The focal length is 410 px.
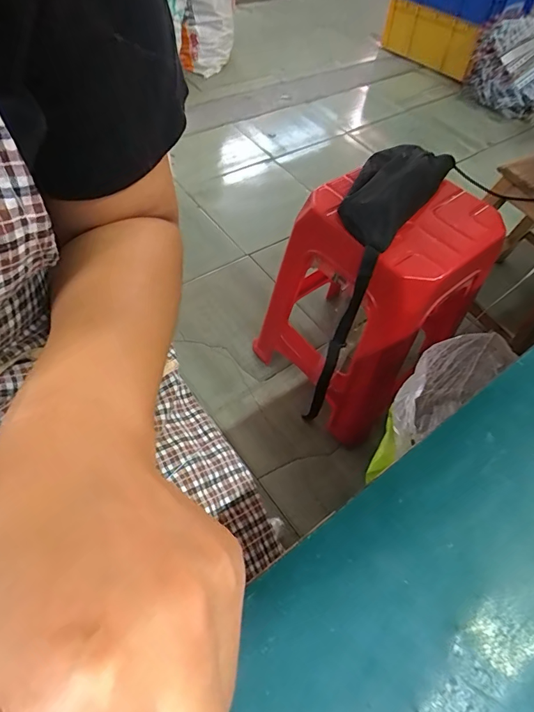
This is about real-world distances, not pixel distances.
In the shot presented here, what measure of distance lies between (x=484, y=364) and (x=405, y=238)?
0.816ft

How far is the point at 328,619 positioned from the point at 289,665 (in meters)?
0.02

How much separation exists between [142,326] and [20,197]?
0.08 meters

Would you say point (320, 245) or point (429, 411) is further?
point (320, 245)

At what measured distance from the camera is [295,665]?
0.17m

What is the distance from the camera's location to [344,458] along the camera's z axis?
967 mm

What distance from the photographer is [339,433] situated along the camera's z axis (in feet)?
3.27

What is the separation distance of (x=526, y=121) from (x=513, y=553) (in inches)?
87.76

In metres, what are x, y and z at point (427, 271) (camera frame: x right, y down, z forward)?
(0.252, -0.132, 0.650)

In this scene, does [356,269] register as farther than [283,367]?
No

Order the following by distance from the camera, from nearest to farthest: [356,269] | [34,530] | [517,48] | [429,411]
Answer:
[34,530] → [429,411] → [356,269] → [517,48]

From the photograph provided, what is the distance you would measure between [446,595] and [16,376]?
262 millimetres

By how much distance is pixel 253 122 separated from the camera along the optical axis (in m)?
1.72

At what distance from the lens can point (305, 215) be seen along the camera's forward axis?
742 millimetres

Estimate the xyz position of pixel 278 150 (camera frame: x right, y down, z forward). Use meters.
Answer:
(0.046, -0.806, 1.622)

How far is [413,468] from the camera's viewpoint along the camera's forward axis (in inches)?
8.61

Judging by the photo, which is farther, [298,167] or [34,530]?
[298,167]

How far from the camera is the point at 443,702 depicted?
16.6cm

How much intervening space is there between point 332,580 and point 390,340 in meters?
0.57

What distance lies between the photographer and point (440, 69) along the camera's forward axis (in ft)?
6.06

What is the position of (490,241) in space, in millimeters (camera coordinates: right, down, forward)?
(397, -203, 735)

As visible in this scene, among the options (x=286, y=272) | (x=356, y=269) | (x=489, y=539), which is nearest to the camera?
(x=489, y=539)

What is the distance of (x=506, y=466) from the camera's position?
0.23 metres
